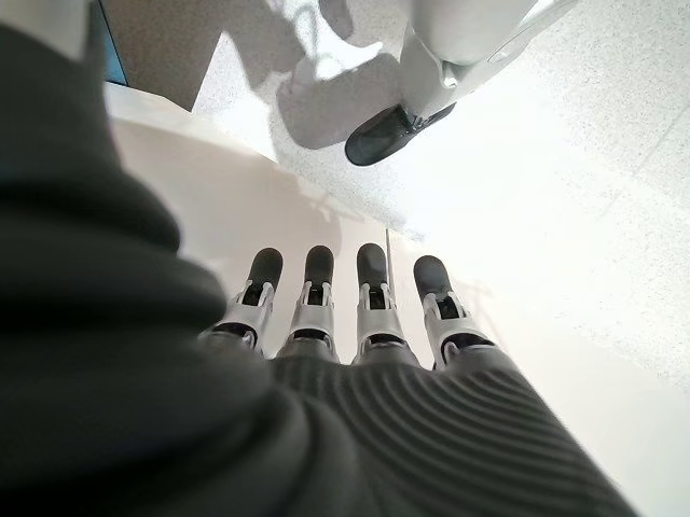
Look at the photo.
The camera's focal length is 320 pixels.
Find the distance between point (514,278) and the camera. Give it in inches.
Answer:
21.4 in.
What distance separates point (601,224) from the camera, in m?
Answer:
0.503 m.
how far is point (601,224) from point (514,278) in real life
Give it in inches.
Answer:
5.8 in.
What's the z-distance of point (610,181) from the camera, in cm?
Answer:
48.8 cm.
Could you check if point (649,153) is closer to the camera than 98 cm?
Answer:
Yes.
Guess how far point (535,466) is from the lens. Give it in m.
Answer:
0.053 m.
